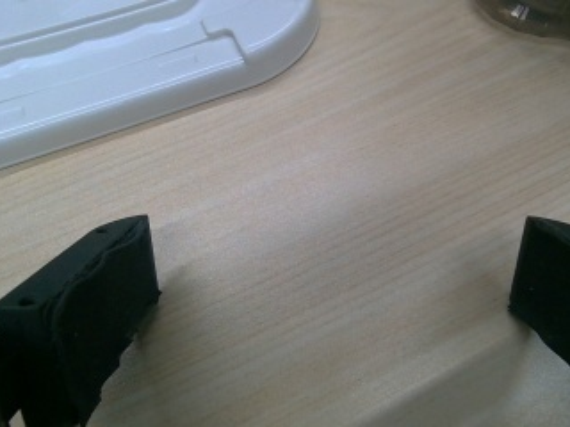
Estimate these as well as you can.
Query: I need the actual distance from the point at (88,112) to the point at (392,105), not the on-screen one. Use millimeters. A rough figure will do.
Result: Approximately 95 mm
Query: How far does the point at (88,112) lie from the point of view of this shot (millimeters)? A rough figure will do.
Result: Approximately 118 mm
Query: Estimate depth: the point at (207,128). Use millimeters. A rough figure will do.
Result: Approximately 125 mm
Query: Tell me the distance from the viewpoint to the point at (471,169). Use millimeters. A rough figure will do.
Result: Approximately 114 mm
